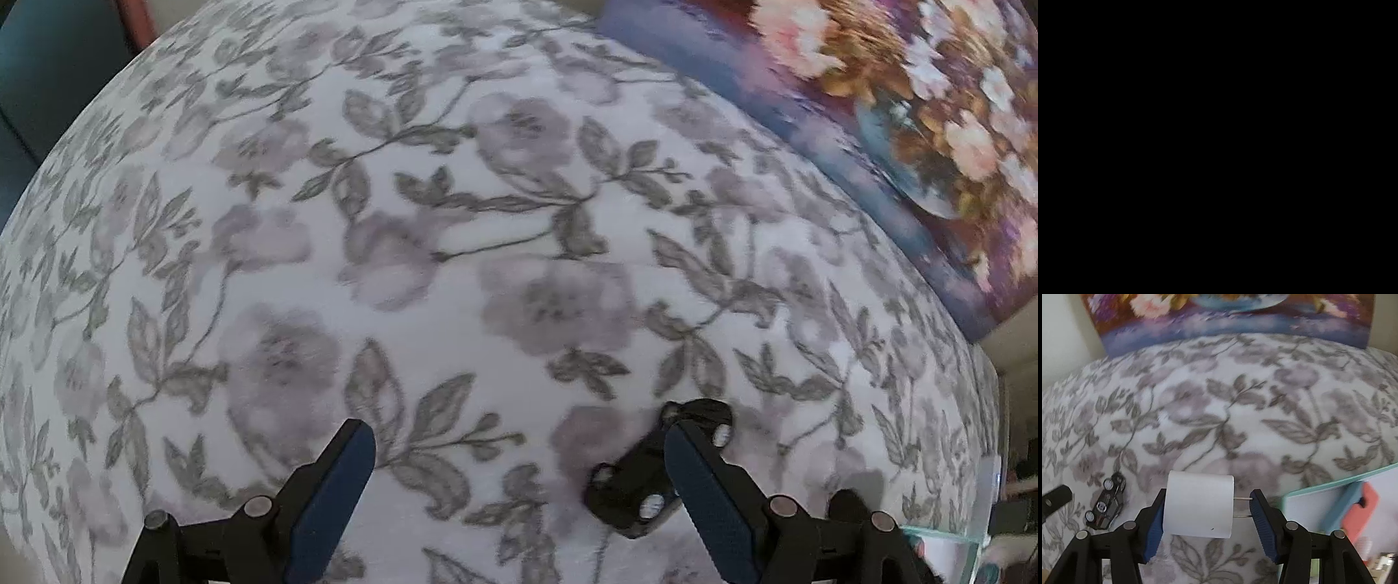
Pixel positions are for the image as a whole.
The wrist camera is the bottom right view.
Can you tell how far the mint-rimmed white tray at pixel [1317, 501] is from the camera (centimeters)? Use a full sentence. The mint-rimmed white tray at pixel [1317, 501] appears at a camera distance of 13.2 cm.
Distance from camera: which is greater, the white plug adapter at pixel [1199, 504] or point [1215, 576]? Use a full sentence. Checking the white plug adapter at pixel [1199, 504] against point [1215, 576], the farther from the camera turns out to be point [1215, 576].
Find the distance between point [1215, 576] and the mint-rimmed white tray at pixel [1317, 501]. (in centimeters) Use a full sentence. In the real scene, point [1215, 576] and the mint-rimmed white tray at pixel [1317, 501] are separated by 11.4 cm, point to point.
Please report the distance between the lens and point [1197, 483]. (in centimeters) Use a full sentence. The distance from the camera to point [1197, 483] is 9.9 cm.
In this picture, how far from the camera is point [1194, 412] (centimeters)? Use a full sentence. Point [1194, 412] appears at a camera distance of 19.7 cm.
How far off is point [1086, 421] from whoever took this picture (centimeters)? Use a full sentence. In this image, the depth of point [1086, 421] is roughly 22.7 cm.
At what distance from the camera does point [1144, 562] appear (centimeters)? Use a full sentence. In this image, the depth of point [1144, 562] is roughly 5.6 cm.
camera to point [1181, 487] distance pls
(in centimeters) Use a full sentence. Point [1181, 487] sits 9.7 cm from the camera.
